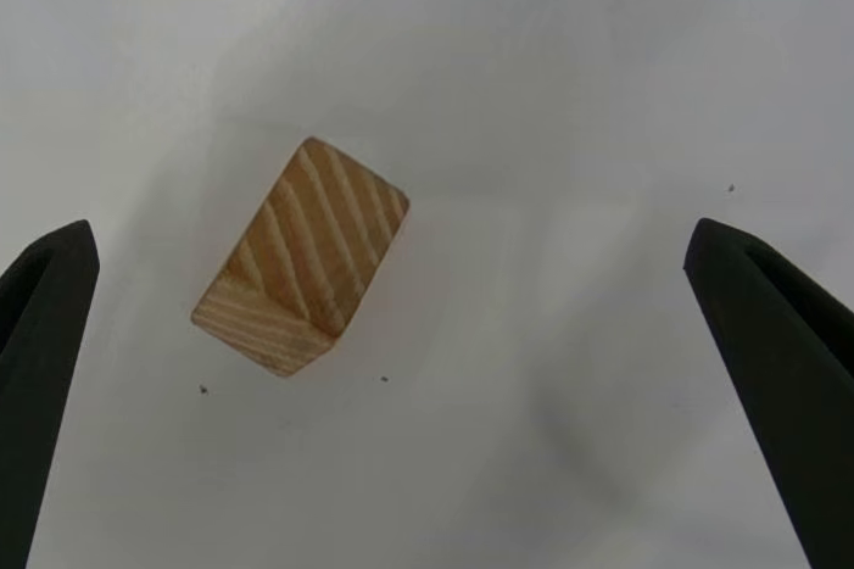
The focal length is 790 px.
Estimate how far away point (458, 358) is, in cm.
16.8
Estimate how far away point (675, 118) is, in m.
0.150
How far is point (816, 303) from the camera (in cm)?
9.7
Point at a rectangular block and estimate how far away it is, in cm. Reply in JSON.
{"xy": [300, 257], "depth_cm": 14.5}
